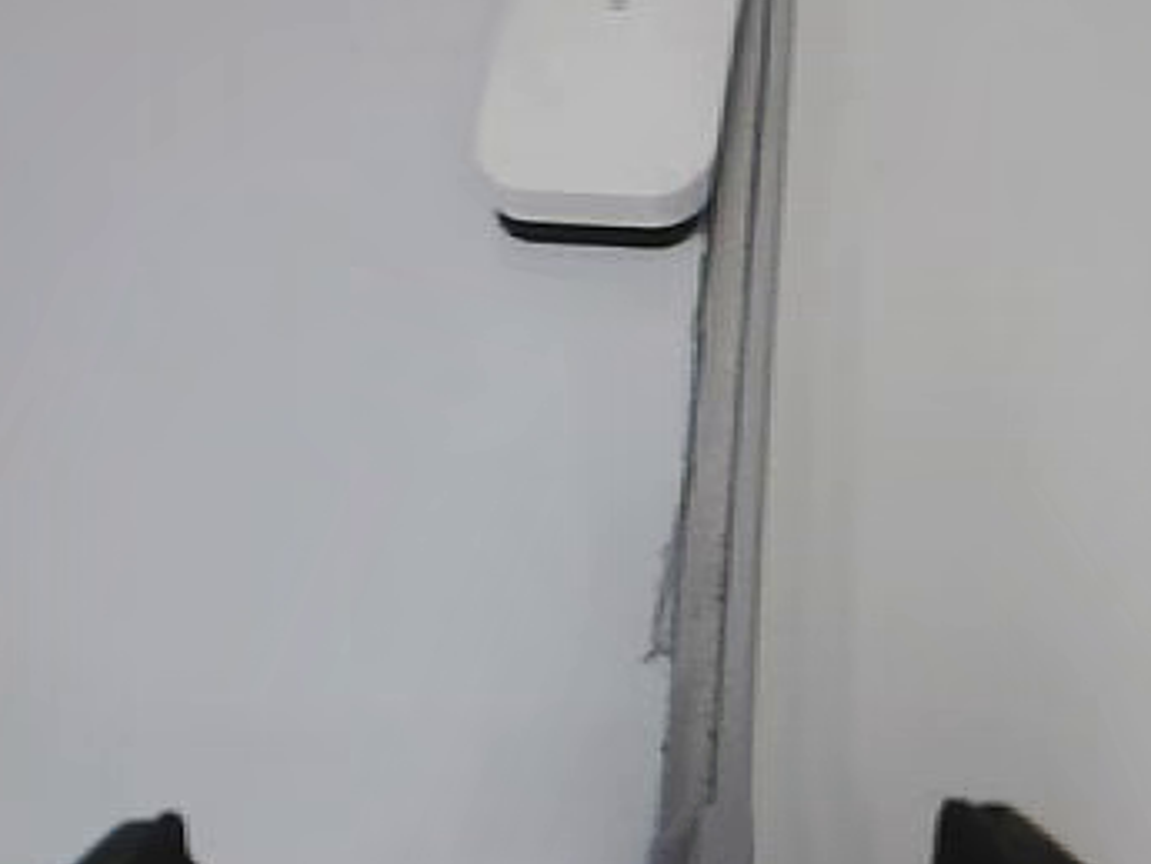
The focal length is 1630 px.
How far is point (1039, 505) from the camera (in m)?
0.381
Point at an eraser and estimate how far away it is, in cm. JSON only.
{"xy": [622, 48], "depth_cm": 43.1}
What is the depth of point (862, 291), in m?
0.419
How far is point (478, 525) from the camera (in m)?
0.382
